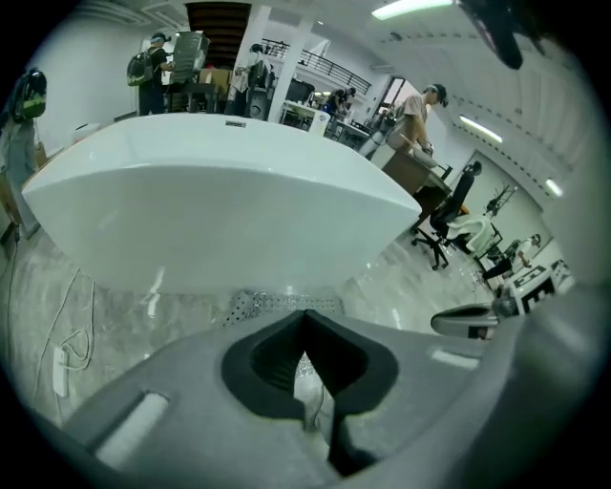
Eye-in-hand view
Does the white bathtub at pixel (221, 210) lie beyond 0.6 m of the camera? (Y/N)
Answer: N.
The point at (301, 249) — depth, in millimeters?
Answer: 425 mm.
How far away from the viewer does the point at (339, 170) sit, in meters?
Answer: 0.847 m.
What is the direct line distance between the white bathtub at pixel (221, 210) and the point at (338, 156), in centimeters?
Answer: 83.7 cm.
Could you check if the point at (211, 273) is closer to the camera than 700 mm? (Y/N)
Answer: Y.
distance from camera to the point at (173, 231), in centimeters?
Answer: 25.2 cm.
